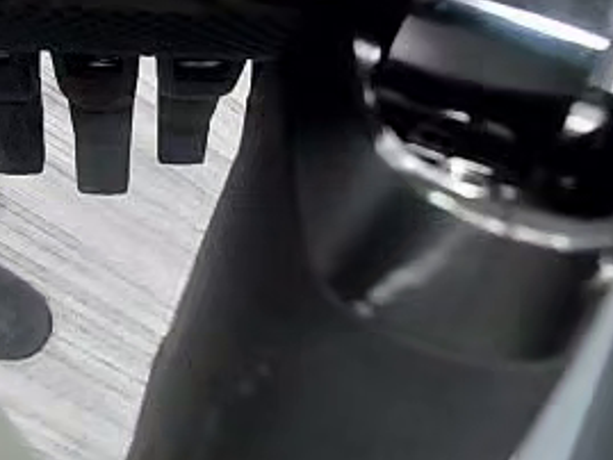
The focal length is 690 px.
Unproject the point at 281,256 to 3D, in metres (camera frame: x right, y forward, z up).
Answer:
(-0.002, 0.066, -0.002)

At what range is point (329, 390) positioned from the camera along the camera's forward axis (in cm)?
6.7

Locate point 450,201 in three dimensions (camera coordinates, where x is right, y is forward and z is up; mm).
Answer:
(11, 59, 2)

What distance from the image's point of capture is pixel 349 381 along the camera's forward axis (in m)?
0.07

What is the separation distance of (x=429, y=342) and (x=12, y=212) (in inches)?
22.08

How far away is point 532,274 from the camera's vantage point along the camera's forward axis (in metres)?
0.06

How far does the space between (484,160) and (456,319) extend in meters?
0.01

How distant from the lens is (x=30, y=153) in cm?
16.9

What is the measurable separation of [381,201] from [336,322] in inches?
0.46

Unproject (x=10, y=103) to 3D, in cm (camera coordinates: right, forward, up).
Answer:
(-6.3, 13.9, 2.7)

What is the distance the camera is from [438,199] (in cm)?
5.8

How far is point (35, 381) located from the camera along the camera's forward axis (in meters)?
0.58

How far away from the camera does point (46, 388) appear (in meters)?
0.59

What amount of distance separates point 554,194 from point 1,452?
0.14 meters

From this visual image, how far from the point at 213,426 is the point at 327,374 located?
0.055 feet

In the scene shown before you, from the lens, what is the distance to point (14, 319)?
21.41 inches

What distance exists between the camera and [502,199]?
0.198 feet
